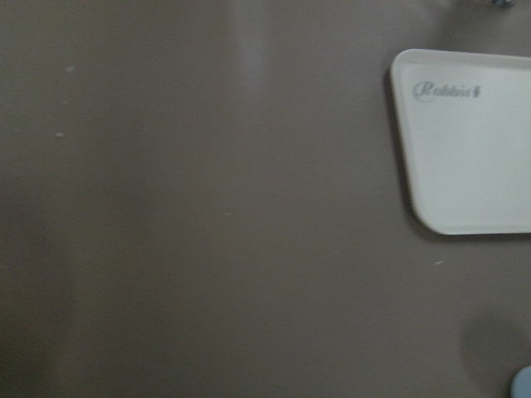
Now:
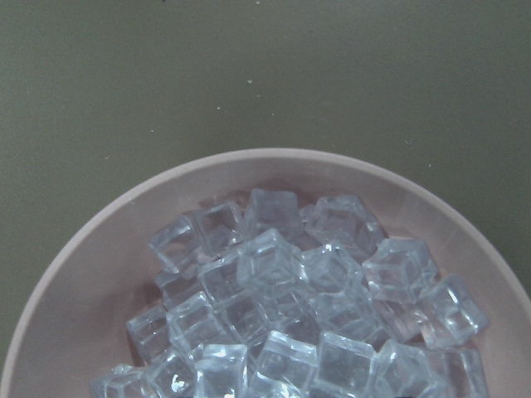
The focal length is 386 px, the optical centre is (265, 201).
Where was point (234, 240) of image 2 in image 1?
out of view
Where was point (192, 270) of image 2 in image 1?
out of view
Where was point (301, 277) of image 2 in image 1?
out of view
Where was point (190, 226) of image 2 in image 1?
out of view
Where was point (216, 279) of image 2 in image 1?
out of view
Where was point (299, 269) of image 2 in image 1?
out of view
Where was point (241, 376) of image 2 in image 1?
out of view
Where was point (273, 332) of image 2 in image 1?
out of view
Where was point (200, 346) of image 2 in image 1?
out of view
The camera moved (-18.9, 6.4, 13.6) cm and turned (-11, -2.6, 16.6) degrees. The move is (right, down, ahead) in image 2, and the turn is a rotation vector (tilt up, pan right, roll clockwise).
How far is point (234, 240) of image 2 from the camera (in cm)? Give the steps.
Same point in image 1: out of view, so can't triangulate
Depth by eye ≈ 18.0 cm
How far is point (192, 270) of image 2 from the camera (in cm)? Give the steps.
Same point in image 1: out of view, so can't triangulate
Depth by eye ≈ 18.8 cm
